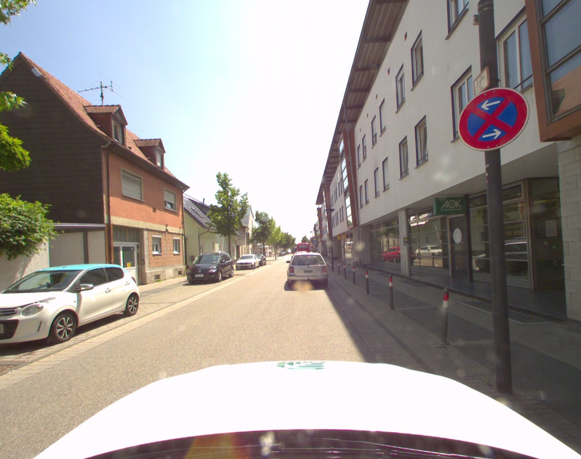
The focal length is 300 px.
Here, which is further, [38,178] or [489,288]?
[38,178]

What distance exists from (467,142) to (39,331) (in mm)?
7285

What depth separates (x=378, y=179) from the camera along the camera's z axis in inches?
643

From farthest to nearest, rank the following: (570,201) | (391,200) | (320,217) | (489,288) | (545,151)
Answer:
(320,217), (391,200), (489,288), (545,151), (570,201)

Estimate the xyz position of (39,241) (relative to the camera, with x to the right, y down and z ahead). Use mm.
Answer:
(-7930, 393, 9611)

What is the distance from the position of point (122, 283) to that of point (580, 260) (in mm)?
9495

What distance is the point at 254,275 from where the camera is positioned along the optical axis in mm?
20037

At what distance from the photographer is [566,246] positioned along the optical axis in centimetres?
467

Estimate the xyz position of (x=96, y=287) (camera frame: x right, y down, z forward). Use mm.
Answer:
(-4459, 1323, 6910)

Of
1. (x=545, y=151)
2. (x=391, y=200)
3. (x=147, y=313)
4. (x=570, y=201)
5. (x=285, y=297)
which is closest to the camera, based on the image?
(x=570, y=201)

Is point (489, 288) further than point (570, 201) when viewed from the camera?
Yes

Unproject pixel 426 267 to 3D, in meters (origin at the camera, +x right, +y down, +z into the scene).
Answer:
(6.06, 1.69, 13.13)

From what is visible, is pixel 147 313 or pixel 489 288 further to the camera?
pixel 147 313

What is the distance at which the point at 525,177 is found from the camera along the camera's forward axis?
7707 mm

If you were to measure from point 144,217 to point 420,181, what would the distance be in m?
15.0

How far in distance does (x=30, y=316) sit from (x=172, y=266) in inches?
637

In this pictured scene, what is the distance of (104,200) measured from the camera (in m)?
14.2

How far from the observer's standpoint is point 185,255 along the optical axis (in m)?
23.6

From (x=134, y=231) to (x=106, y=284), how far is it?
35.3ft

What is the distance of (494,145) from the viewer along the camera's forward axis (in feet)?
9.81

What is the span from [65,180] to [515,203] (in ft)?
60.1

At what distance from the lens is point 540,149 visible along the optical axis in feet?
17.6

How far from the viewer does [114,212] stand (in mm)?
14853
